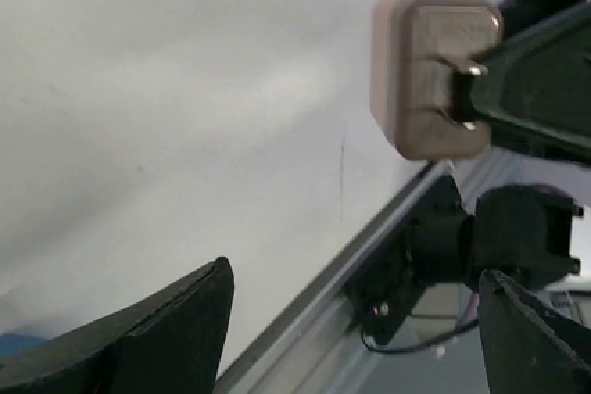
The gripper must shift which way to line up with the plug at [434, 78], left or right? Right.
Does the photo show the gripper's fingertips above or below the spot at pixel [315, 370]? Above.
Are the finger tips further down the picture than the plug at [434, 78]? Yes.
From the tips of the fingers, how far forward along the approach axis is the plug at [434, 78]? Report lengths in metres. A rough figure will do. 0.03m.
